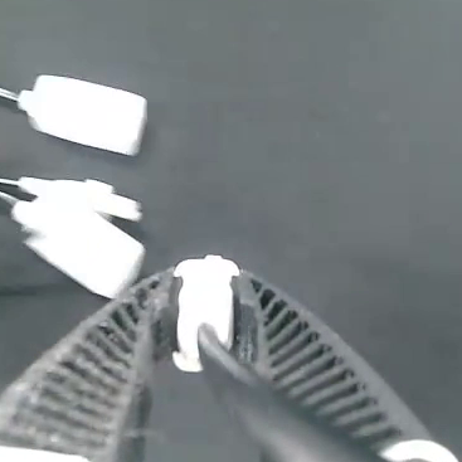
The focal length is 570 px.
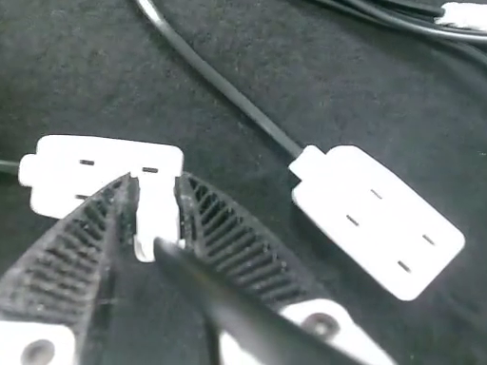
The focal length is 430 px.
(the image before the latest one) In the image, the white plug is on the left.
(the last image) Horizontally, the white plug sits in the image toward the right.
